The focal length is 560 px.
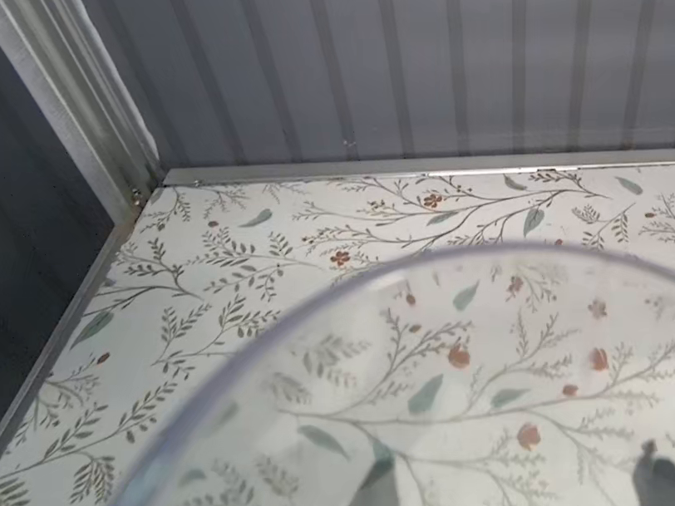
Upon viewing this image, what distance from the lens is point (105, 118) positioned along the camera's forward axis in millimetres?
584

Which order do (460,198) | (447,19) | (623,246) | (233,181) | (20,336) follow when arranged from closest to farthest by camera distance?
1. (623,246)
2. (447,19)
3. (460,198)
4. (20,336)
5. (233,181)

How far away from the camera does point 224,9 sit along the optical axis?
502 mm

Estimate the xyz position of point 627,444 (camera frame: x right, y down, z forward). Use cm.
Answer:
(14.1, 9.0, 26.1)

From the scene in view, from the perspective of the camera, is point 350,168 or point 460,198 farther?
point 350,168

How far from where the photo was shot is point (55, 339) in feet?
1.71

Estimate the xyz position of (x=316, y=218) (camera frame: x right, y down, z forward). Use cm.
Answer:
(-1.4, -3.0, 52.5)

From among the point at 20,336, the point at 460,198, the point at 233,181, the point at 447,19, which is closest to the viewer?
the point at 447,19

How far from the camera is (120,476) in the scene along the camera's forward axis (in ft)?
1.39

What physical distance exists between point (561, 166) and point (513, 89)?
0.274 feet

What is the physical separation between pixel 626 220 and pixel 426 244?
17.4 centimetres

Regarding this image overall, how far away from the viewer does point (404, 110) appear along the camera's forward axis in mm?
538

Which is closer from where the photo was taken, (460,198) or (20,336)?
(460,198)

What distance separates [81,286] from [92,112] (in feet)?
0.47

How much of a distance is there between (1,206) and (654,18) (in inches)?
21.21

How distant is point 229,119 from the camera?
58.9 cm

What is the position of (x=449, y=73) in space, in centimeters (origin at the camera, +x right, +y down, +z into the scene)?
(10.1, -15.4, 49.9)

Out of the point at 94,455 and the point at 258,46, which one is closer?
the point at 94,455

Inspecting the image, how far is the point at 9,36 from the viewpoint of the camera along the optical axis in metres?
0.51

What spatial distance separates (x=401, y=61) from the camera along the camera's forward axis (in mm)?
500

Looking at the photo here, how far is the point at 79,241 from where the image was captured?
0.60 metres

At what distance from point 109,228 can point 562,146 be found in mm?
448

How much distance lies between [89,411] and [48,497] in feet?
0.16
